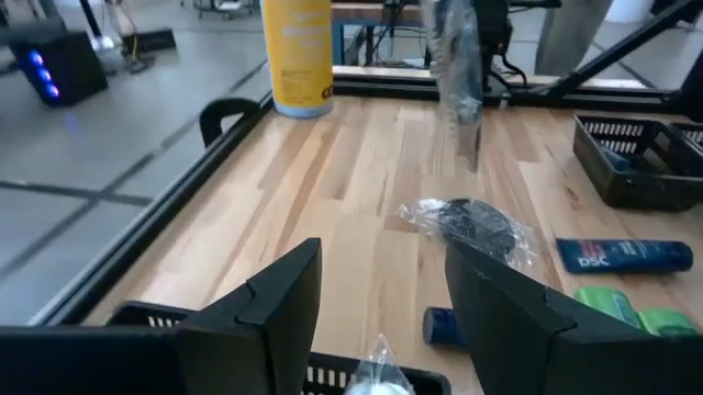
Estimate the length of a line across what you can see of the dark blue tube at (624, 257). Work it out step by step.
Actual size ≈ 3.0 cm
Edges: (624, 240), (624, 271)
Size in pixels = 271 − 240 = 31 px
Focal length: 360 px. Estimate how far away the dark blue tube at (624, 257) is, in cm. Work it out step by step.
Depth = focal length × actual size / size in pixels = 360 × 3.0 / 31 = 34.8 cm
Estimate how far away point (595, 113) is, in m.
0.62
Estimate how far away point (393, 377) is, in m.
0.20
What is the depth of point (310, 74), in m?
0.58
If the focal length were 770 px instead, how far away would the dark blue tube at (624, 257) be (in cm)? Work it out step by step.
Depth = focal length × actual size / size in pixels = 770 × 3.0 / 31 = 74.5 cm
